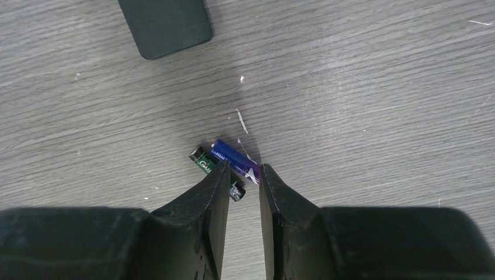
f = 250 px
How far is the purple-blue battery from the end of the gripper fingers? 17 millimetres.
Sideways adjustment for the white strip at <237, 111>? Left 4 millimetres.
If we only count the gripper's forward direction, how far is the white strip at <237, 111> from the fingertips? 27 millimetres.
